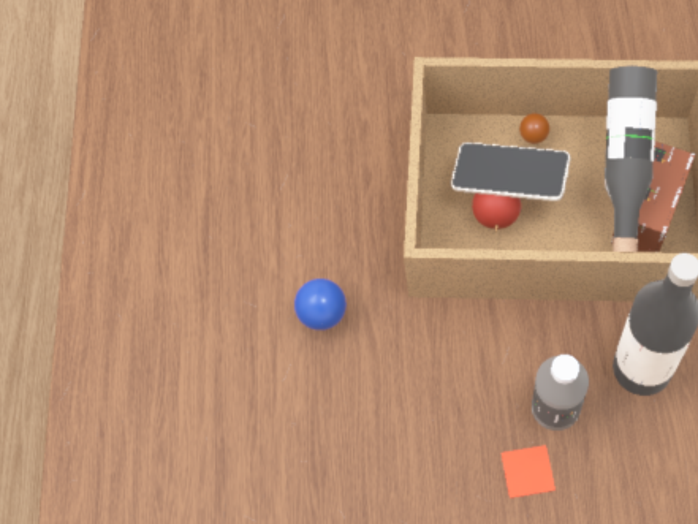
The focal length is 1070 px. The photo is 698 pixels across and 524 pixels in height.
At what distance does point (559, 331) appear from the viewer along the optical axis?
1369 mm

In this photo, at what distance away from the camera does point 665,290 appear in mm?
1106

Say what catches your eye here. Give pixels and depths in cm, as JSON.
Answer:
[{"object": "bottle", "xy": [559, 393], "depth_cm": 121.5}]

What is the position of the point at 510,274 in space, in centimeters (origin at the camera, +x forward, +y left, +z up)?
(132.8, -20.3, -1.6)

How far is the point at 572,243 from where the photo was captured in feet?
4.656

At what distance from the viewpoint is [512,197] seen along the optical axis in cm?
139.2

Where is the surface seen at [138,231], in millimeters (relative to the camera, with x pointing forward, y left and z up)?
(1496, 287, 41)

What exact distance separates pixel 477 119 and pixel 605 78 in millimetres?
197

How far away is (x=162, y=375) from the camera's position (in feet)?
4.592

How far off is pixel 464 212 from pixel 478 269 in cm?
15.4

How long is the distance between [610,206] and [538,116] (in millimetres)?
160

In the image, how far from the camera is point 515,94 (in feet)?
4.819

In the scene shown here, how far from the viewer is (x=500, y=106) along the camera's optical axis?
1.500 meters

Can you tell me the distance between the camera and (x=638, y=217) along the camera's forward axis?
1317mm
